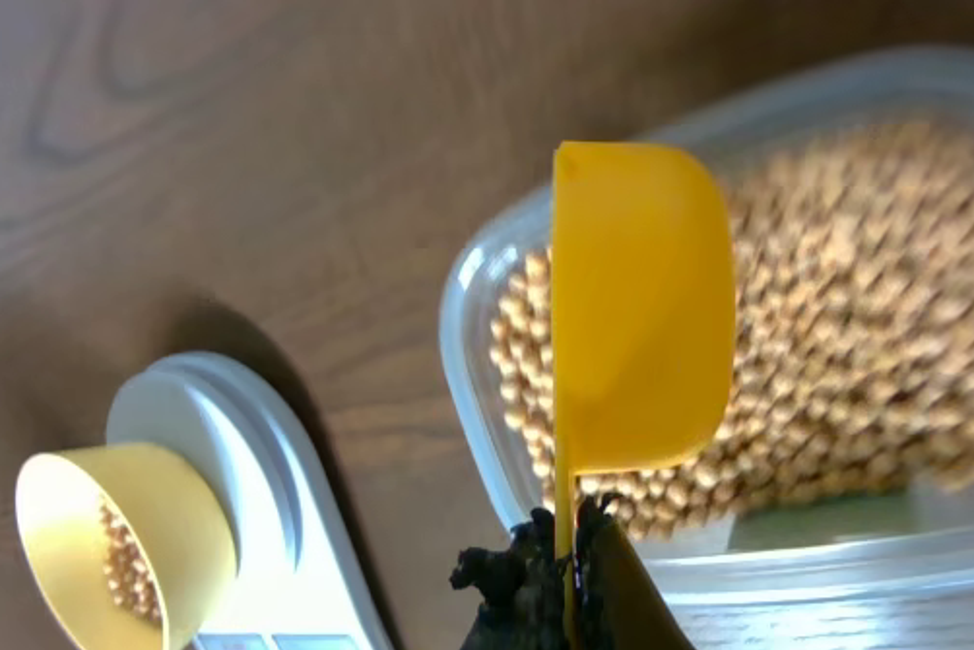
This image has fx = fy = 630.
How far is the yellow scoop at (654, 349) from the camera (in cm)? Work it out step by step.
True size: about 3.1 cm
Opposite edges: (553, 349), (732, 349)
Apparent size = 732 - 553 = 179 px
Depth = focal length * true size / apparent size = 630 * 3.1 / 179 = 10.9 cm
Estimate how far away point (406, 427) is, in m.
0.300
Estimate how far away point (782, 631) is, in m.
0.238
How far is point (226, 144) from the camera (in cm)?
31.2
